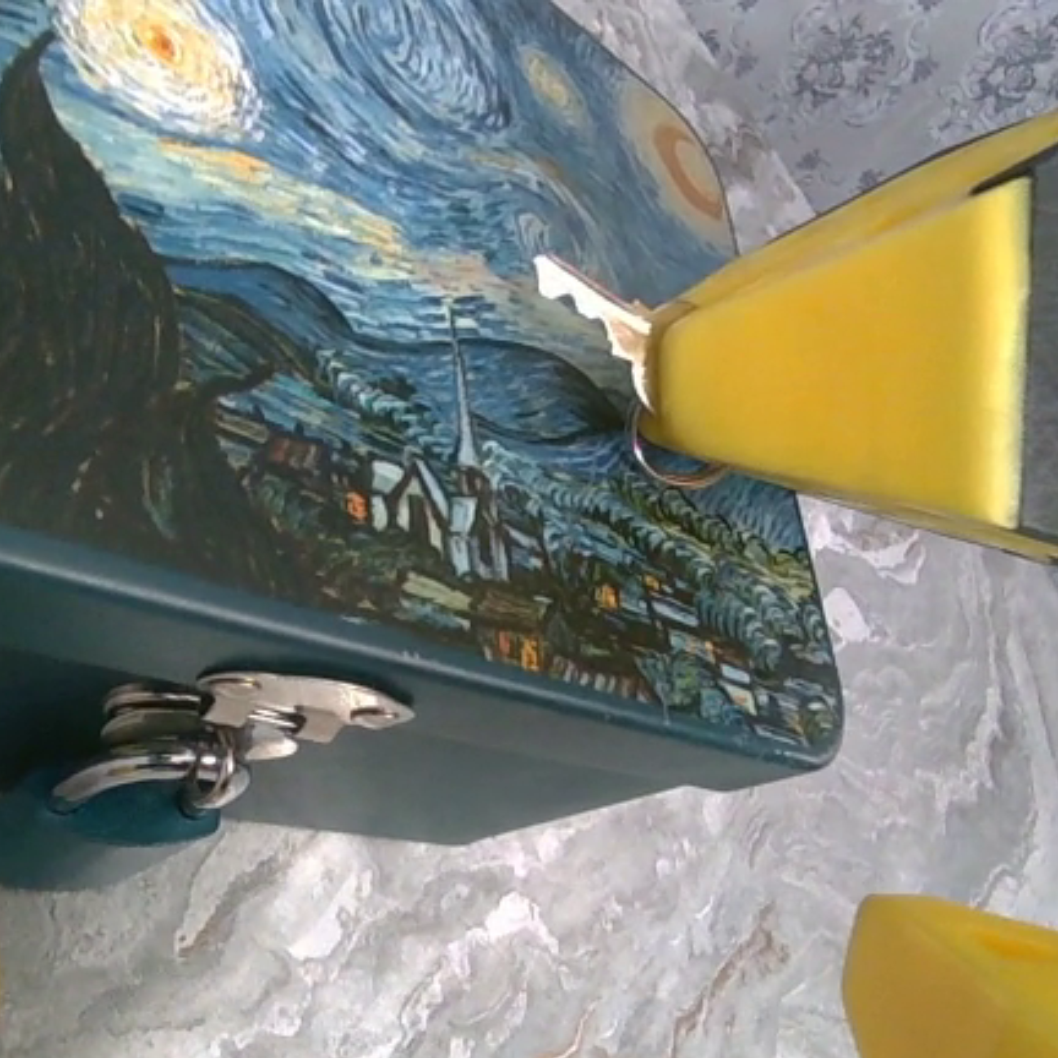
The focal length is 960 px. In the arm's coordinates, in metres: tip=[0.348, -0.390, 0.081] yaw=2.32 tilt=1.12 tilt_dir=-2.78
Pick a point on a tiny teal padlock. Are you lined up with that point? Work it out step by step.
Tiny teal padlock: pixel (86, 833)
Going straight down, the gripper lands at: (149, 1011)
Error right in the picture ≈ -0.022 m
Error up in the picture ≈ 0.015 m
Picture right, in the arm's axes = (cos(yaw), sin(yaw)) = (cos(2.32), sin(2.32)) = (-0.681, 0.732)
Picture up, in the arm's axes = (-sin(yaw), cos(yaw)) = (-0.732, -0.681)
Move = error right * picture right + error up * picture up = -0.022 * (-0.681, 0.732) + 0.015 * (-0.732, -0.681) = (0.004, -0.026) m
Goal = tip + move = (0.348, -0.390) + (0.004, -0.026) = (0.352, -0.416) m
Distance to move = sqrt(0.004^2 + (-0.026)^2) = 0.026 m
Lined up (within 0.02 m)? 0.026 >= 0.02, so no
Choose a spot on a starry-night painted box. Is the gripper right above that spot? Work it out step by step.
Starry-night painted box: pixel (221, 319)
Going straight down, the gripper lands at: (149, 1011)
Error right in the picture ≈ -0.036 m, after correcting for the viewing angle (in raw pixels, the point is right of the landing spot)
Error up in the picture ≈ 0.048 m
Picture right, in the arm's axes = (cos(yaw), sin(yaw)) = (cos(2.32), sin(2.32)) = (-0.681, 0.732)
Picture up, in the arm's axes = (-sin(yaw), cos(yaw)) = (-0.732, -0.681)
Move = error right * picture right + error up * picture up = -0.036 * (-0.681, 0.732) + 0.048 * (-0.732, -0.681) = (-0.011, -0.059) m
Goal = tip + move = (0.348, -0.390) + (-0.011, -0.059) = (0.337, -0.449) m
Distance to move = sqrt((-0.011)^2 + (-0.059)^2) = 0.060 m
Lined up (within 0.02 m)? 0.060 >= 0.02, so no
